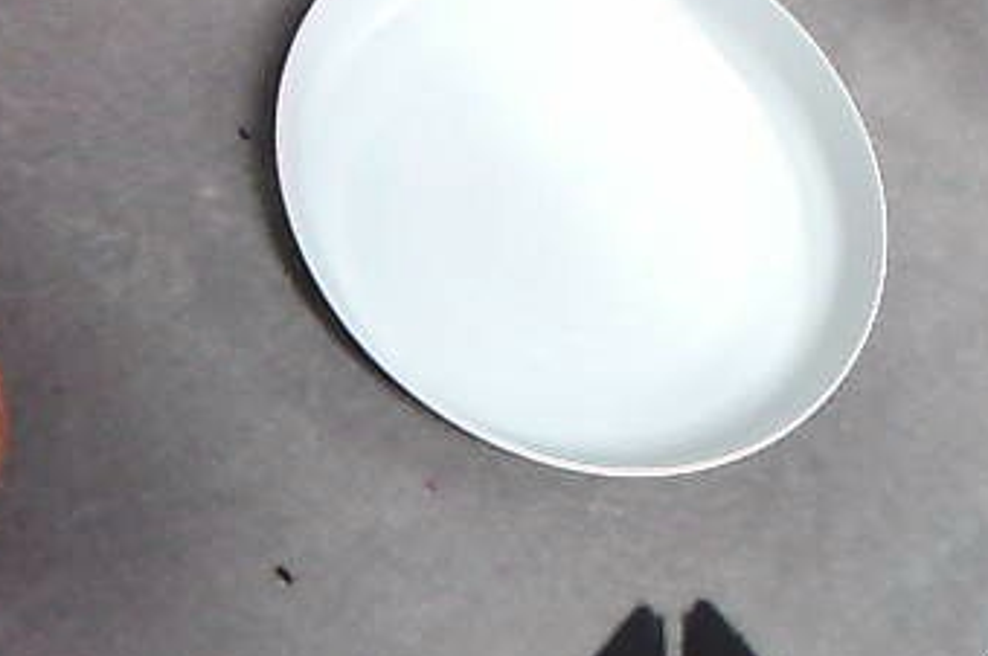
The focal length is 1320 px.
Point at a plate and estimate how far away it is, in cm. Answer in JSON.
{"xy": [582, 184], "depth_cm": 39.9}
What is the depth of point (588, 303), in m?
0.385
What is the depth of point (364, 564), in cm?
33.7
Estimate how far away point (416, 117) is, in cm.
38.5
